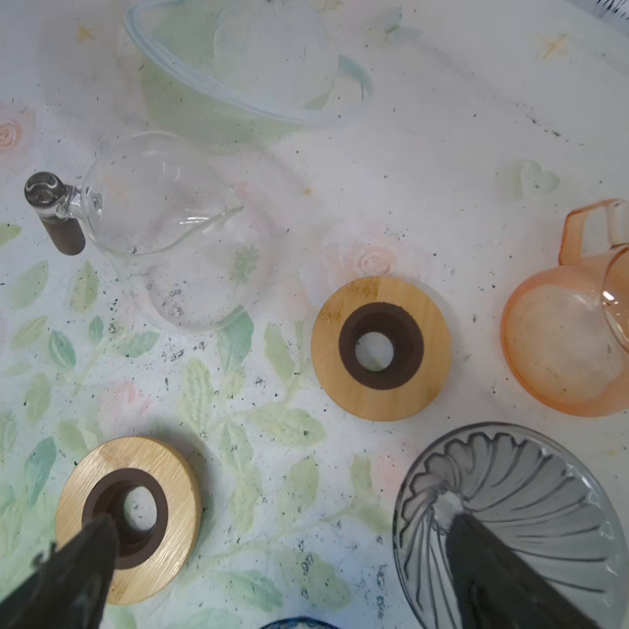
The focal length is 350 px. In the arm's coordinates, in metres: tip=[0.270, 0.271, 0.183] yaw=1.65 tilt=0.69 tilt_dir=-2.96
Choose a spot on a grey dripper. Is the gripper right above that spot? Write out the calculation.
Grey dripper: pixel (513, 506)
Spot straight below the gripper: (299, 459)
Offset right in the image ≈ 0.127 m
Offset up in the image ≈ -0.019 m
Image right, in the arm's axes = (cos(yaw), sin(yaw)) = (cos(1.65), sin(1.65)) = (-0.079, 0.997)
Image up, in the arm's axes = (-sin(yaw), cos(yaw)) = (-0.997, -0.079)
Move = offset right · image right + offset up · image up = 0.127 · (-0.079, 0.997) + (-0.019) · (-0.997, -0.079) = (0.009, 0.128) m
Target = tip + move = (0.270, 0.271) + (0.009, 0.128) = (0.279, 0.399) m
Length of the move = √(0.009² + 0.128²) = 0.128 m
Lined up (within 0.02 m)? 0.128 ≥ 0.02, so no
